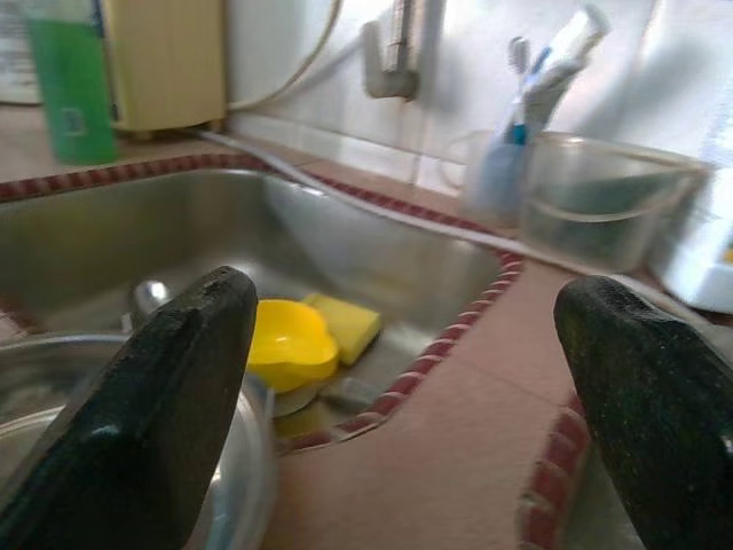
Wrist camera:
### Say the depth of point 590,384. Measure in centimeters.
8.6

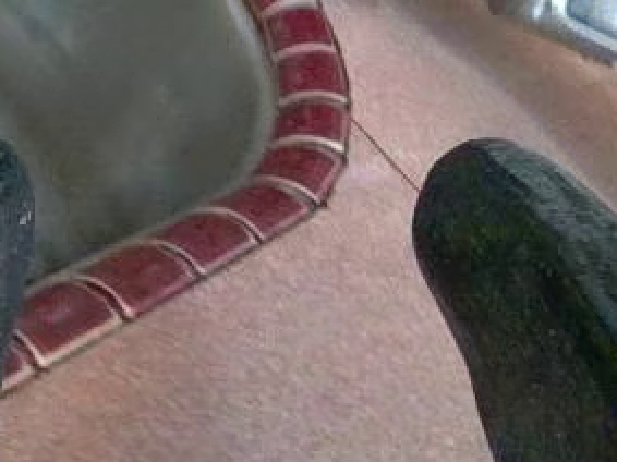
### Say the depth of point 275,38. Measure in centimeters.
25.0

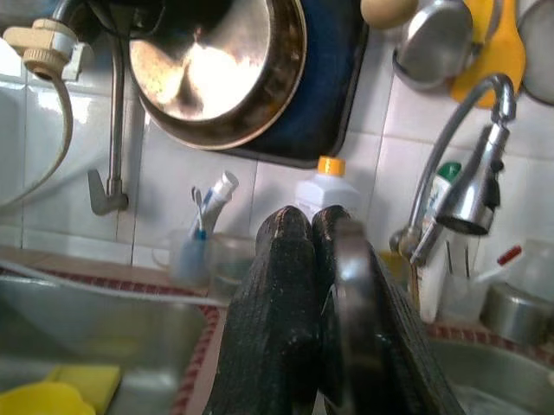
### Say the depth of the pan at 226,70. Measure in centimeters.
45.6

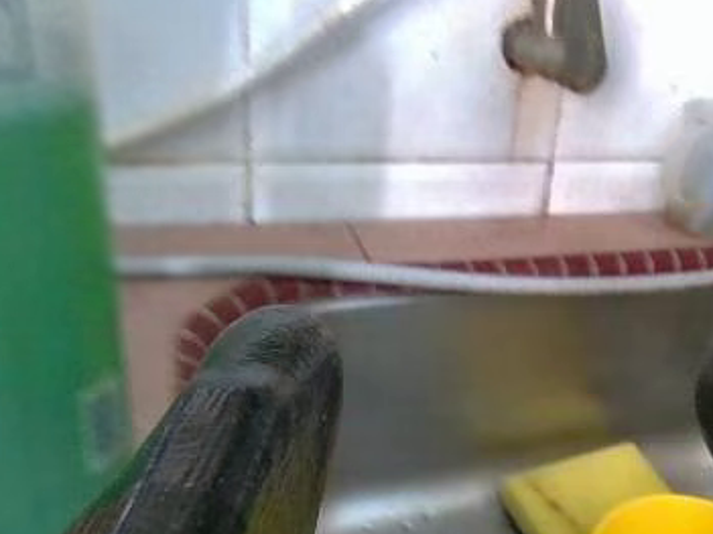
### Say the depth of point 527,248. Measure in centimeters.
47.3

